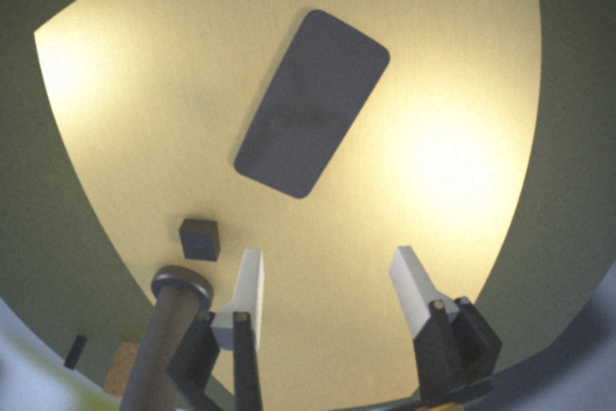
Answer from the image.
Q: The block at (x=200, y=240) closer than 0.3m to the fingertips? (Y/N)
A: Y
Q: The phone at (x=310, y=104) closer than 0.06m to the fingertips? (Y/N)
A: N
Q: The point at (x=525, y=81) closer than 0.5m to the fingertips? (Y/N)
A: Y
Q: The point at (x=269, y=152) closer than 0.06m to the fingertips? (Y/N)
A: N
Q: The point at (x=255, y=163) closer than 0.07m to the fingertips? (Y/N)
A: N
